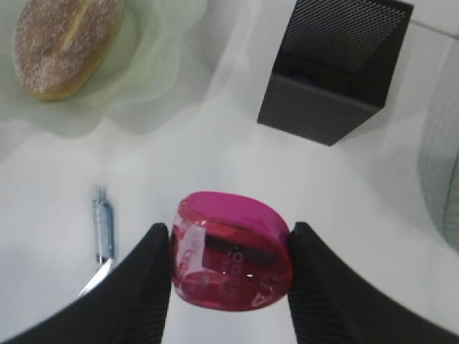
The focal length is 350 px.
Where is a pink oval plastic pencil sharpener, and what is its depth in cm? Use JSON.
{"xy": [231, 251], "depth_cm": 10.5}
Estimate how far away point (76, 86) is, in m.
0.303
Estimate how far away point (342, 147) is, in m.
0.317
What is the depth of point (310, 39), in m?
0.290
